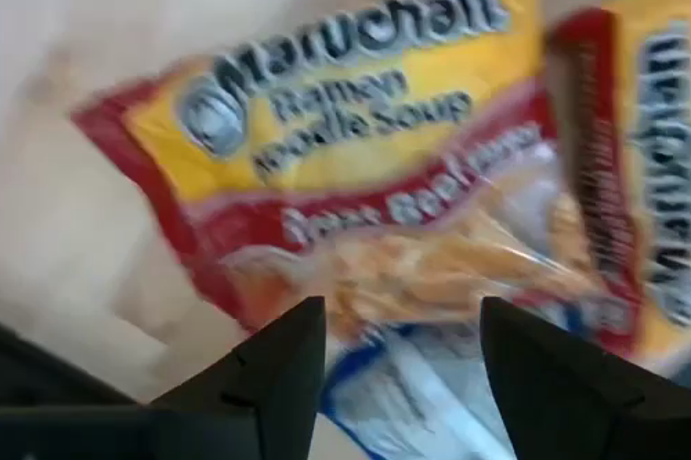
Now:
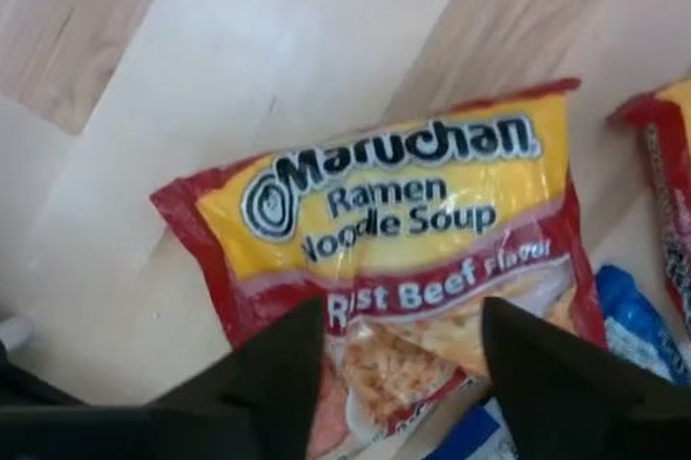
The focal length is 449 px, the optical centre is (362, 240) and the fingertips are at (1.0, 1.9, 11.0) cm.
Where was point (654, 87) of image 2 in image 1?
out of view
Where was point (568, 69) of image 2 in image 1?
out of view
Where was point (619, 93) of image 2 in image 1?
[561, 7]
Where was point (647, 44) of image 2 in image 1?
out of view
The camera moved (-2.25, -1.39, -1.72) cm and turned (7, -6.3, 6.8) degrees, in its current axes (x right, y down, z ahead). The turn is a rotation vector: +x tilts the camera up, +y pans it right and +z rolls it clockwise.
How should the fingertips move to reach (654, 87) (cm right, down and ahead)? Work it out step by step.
Same point in image 1: out of view, so can't triangulate
Depth by eye ≈ 18.9 cm
Right of the camera ≈ 12.5 cm
Down from the camera ≈ -6.5 cm
From the fingertips = (right, down, depth) - fingertips = (12.5, -6.5, 18.9) - (1.0, 1.9, 11.0) = (11.5, -8.4, 7.9) cm
Would closing now pinch that exact spot? no
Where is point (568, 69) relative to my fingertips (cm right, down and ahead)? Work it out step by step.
Same point in image 1: out of view, so can't triangulate
Depth by eye ≈ 18.9 cm
Right of the camera ≈ 8.8 cm
Down from the camera ≈ -7.3 cm
From the fingertips = (right, down, depth) - fingertips = (8.8, -7.3, 18.9) - (1.0, 1.9, 11.0) = (7.8, -9.2, 7.9) cm
Would closing now pinch that exact spot? no
